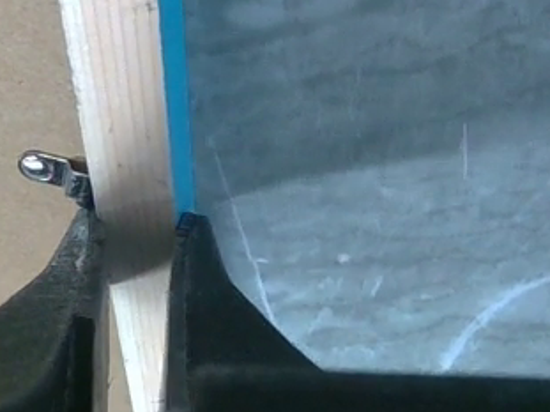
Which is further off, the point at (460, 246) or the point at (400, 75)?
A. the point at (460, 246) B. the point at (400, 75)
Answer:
A
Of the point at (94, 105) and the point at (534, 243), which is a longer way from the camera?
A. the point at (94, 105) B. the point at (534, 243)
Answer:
B
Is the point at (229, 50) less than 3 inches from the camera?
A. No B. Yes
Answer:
A
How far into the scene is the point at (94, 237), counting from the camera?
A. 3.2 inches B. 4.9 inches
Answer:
B
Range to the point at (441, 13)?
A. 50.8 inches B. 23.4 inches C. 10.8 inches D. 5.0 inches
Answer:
D
